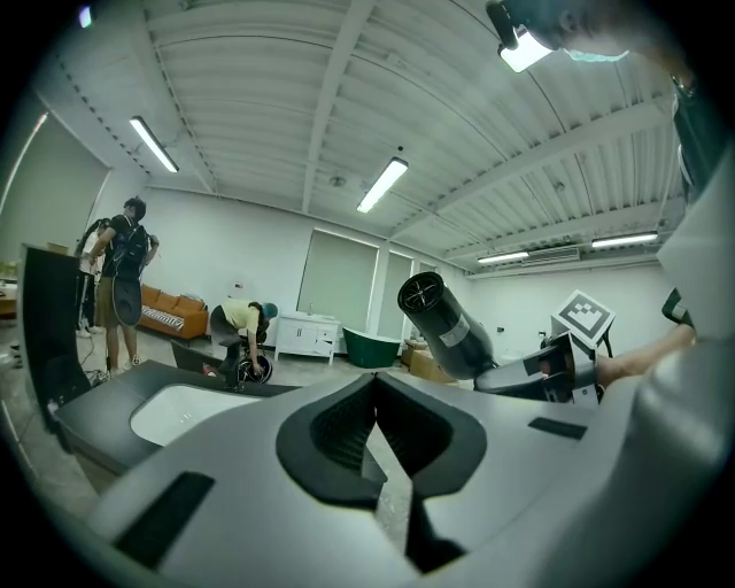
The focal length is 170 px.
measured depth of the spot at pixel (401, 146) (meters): 1.57
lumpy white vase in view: No.
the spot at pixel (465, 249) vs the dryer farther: spot at pixel (465, 249)
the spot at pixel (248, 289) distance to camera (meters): 2.83
